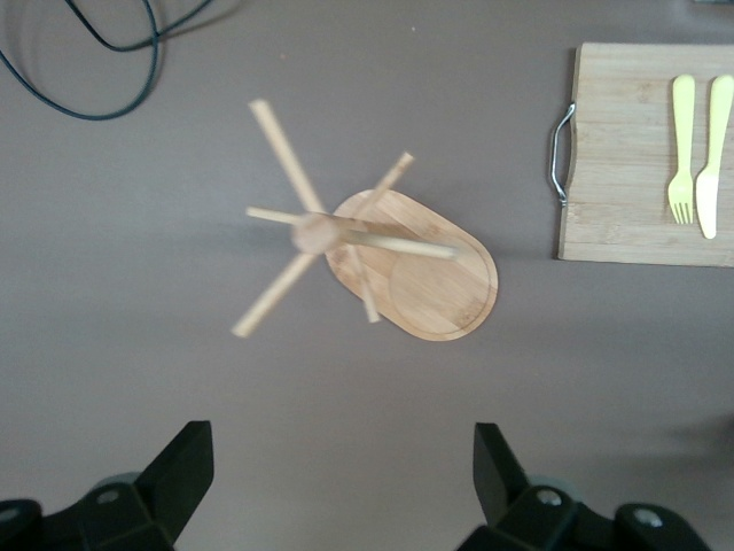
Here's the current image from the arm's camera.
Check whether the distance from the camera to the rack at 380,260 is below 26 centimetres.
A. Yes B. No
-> B
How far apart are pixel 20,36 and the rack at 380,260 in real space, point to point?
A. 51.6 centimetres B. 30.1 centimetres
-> A
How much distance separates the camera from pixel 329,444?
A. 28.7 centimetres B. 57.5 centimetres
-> B
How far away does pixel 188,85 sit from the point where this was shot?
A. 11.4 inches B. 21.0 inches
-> B
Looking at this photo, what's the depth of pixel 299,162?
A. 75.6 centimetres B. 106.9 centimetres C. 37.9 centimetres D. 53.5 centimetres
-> D
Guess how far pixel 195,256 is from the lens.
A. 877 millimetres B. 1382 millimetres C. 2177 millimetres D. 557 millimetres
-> D
